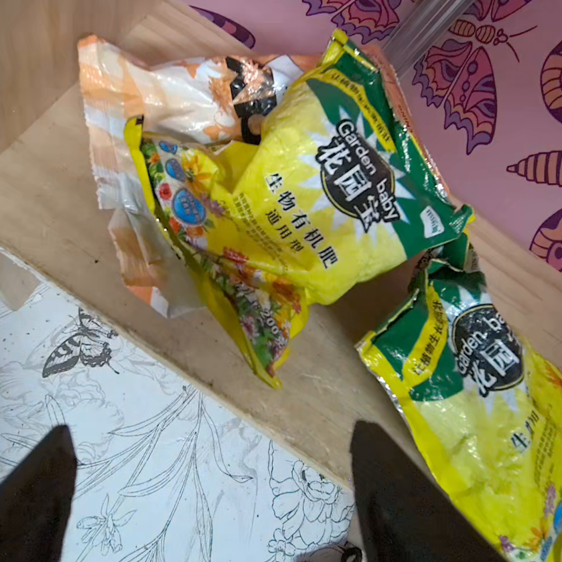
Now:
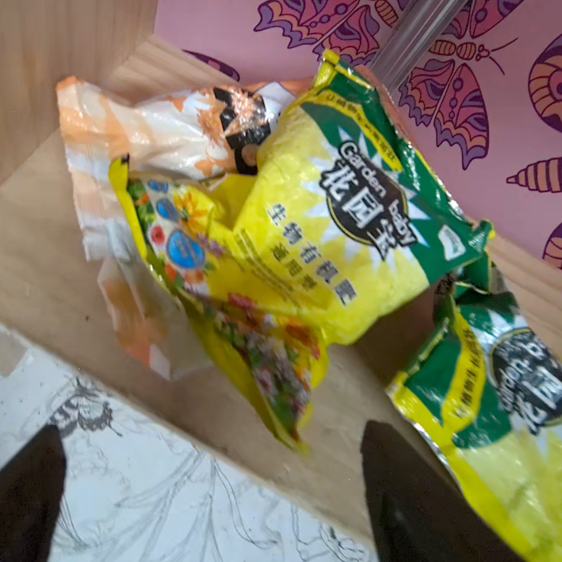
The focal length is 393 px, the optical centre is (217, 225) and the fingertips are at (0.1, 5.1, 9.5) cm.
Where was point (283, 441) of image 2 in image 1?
[261, 378]
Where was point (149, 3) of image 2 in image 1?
out of view
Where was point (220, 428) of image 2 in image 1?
[208, 366]
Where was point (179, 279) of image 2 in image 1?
[181, 232]
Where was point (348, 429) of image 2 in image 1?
[322, 378]
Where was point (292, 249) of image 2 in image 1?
[285, 214]
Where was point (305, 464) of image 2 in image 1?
[280, 404]
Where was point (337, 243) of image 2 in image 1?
[325, 213]
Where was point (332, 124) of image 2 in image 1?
[333, 102]
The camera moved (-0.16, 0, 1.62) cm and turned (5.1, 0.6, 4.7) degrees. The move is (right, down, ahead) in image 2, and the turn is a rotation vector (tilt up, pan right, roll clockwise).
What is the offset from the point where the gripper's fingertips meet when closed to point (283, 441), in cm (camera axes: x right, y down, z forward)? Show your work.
In image 1: (261, 378)
Lens distortion: small
With the camera's turn undone = (261, 378) rotated by (-5.1, -0.6, -4.7) degrees = (273, 415)
Disparity in y = 415 − 441 = -26 px
Pixels from centre = 415 − 225 = 190 px
Depth = (focal length × move down − pixels from centre × move ahead) ÷ disparity = (393 × 0 − 190 × 1.62) ÷ (-26) = (0 − 307.8) ÷ (-26) = -307.8 ÷ (-26) = 11.8 cm
Right of the camera ≈ 2.0 cm
Down from the camera ≈ 6.1 cm
From the fingertips = (right, down, depth) − fingertips = (2.0, 6.1, 11.8) − (0.1, 5.1, 9.5) = (1.9, 1.0, 2.3) cm
Would closing now pinch that exact spot? no
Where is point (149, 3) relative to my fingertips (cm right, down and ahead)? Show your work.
In image 1: out of view, so can't triangulate
Depth by eye ≈ 24.5 cm
Right of the camera ≈ -4.2 cm
Down from the camera ≈ -12.9 cm
From the fingertips = (right, down, depth) − fingertips = (-4.2, -12.9, 24.5) − (0.1, 5.1, 9.5) = (-4.3, -18.0, 15.0) cm
Would closing now pinch that exact spot? no
